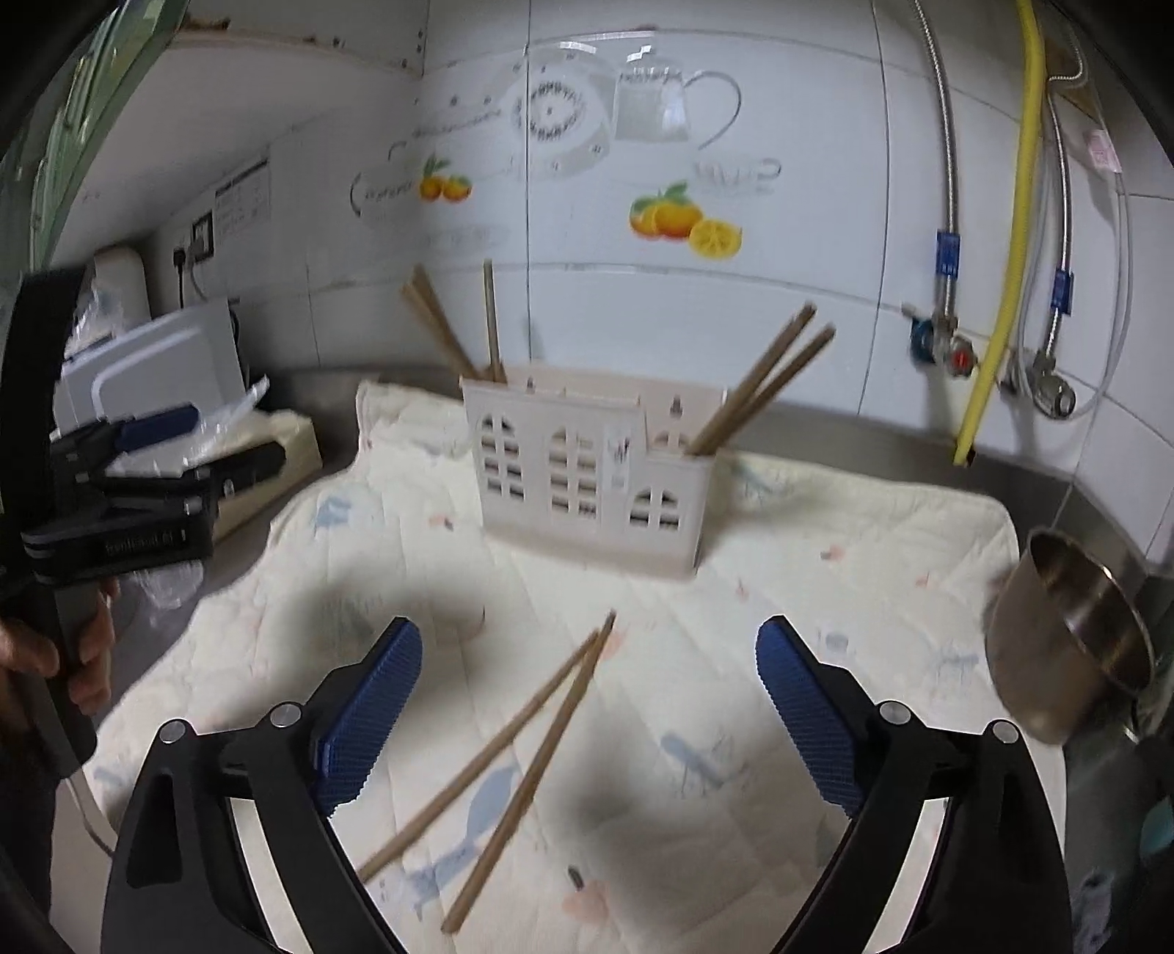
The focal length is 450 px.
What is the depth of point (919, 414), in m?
0.343
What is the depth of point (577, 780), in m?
0.210
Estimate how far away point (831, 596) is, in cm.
32.5
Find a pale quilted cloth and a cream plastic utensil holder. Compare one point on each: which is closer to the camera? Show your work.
Pale quilted cloth: pixel (687, 816), depth ≈ 18.8 cm
Cream plastic utensil holder: pixel (585, 468), depth ≈ 32.0 cm
Depths: 18.8 < 32.0
Answer: pale quilted cloth
